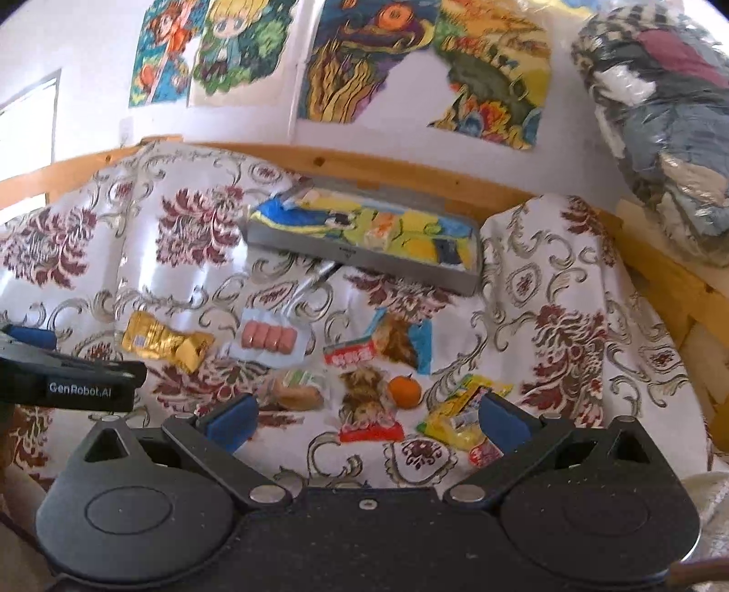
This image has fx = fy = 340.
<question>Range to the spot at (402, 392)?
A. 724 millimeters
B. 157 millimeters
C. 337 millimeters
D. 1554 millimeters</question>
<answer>C</answer>
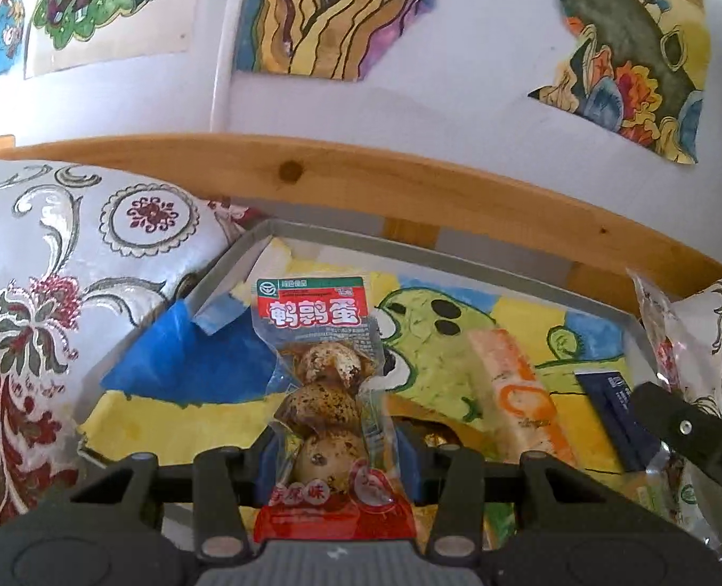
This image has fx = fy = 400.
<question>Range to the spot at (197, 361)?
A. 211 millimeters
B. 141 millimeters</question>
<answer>A</answer>
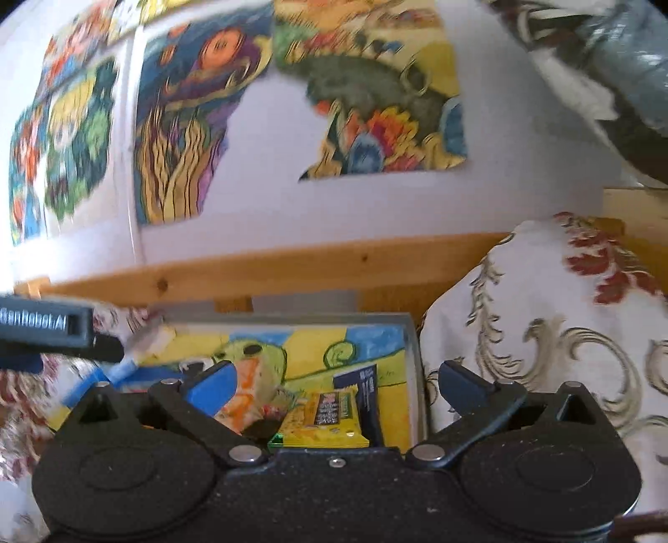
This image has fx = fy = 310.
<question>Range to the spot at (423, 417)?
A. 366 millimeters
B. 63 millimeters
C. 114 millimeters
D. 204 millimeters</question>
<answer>D</answer>
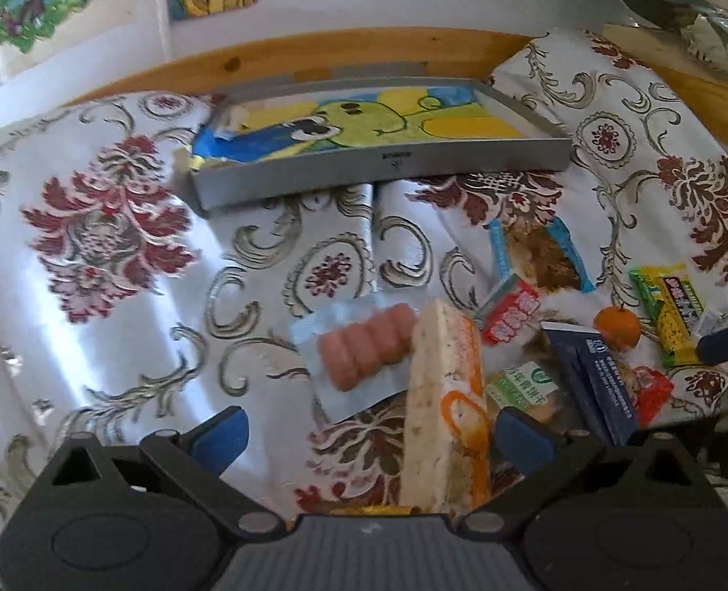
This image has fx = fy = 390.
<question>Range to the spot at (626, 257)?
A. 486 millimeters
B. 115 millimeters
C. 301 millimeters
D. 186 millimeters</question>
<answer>C</answer>
